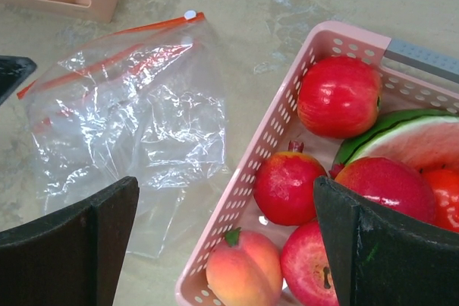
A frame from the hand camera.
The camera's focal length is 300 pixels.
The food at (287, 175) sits 13.3 centimetres from the gripper's fingertips.
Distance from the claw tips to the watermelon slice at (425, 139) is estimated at 19.9 centimetres.
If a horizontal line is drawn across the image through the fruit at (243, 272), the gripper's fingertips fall above it.
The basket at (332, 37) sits 19.2 centimetres from the gripper's fingertips.
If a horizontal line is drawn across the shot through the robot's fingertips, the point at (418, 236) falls below it.
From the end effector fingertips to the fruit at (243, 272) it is 14.7 centimetres.
